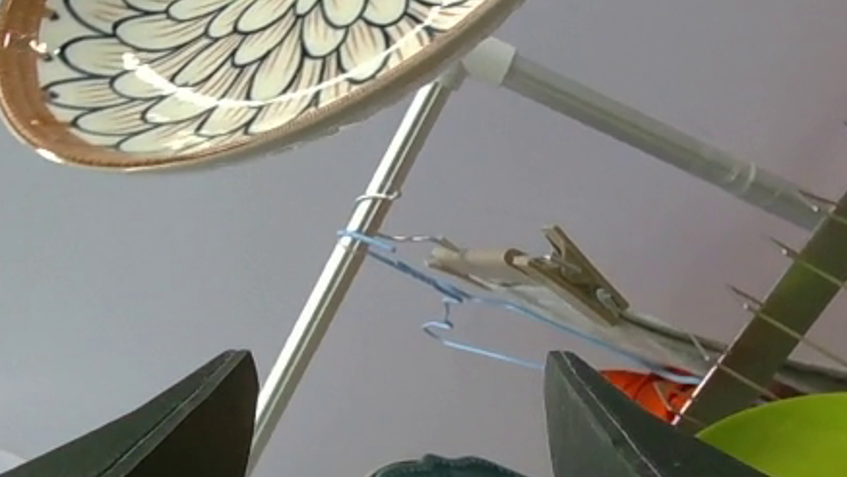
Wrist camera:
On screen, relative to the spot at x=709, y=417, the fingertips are higher.
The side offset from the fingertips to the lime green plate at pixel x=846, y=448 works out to 17 cm to the right.
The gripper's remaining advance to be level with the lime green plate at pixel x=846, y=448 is 6 cm.
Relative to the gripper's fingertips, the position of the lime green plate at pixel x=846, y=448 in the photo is lower.
